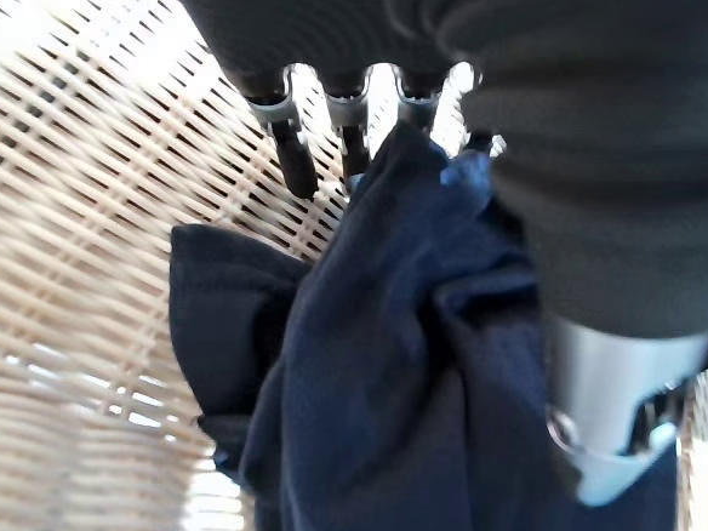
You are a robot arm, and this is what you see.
Q: Determine the distance from the spot at [26, 473] to the spot at [418, 149]. (in meters)
A: About 0.158 meters apart.
Q: In terms of distance to the camera, which is greater: the spot at [325, 36] or the spot at [120, 230]?
A: Farther: the spot at [120, 230]
Q: If I'm looking through this camera, how far away is the spot at [149, 178], in meters?
A: Estimated at 0.143 meters.
